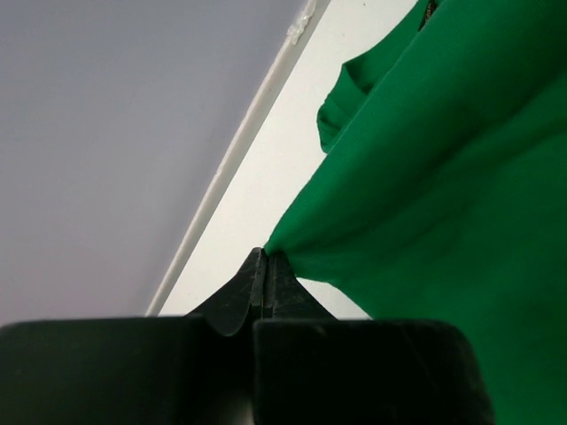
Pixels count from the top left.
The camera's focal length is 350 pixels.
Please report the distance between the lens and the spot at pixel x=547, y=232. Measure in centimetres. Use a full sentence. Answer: Measured from the camera, the spot at pixel x=547, y=232 is 14.5 cm away.
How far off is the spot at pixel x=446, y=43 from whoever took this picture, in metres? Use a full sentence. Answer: The spot at pixel x=446, y=43 sits 0.121 m from the camera.
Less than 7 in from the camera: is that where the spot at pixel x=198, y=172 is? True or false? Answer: False
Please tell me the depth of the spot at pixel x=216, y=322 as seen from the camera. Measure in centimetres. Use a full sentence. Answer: The spot at pixel x=216, y=322 lies at roughly 7.3 cm from the camera.
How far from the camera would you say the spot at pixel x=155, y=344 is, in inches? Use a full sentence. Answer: Looking through the camera, the spot at pixel x=155, y=344 is about 1.3 in away.
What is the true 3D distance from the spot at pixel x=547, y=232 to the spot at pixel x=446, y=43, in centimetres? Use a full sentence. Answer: The Euclidean distance from the spot at pixel x=547, y=232 to the spot at pixel x=446, y=43 measures 9.0 cm.
